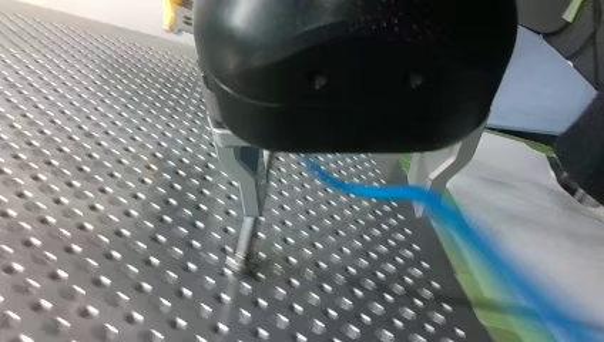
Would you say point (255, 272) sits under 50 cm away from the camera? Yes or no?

yes

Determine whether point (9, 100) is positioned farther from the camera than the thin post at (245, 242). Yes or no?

yes

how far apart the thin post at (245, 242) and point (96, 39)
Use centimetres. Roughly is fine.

~42 cm

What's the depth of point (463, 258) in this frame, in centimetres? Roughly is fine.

~33 cm

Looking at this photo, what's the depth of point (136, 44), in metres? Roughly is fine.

~0.56 m

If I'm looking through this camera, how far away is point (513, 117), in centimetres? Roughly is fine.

~76 cm

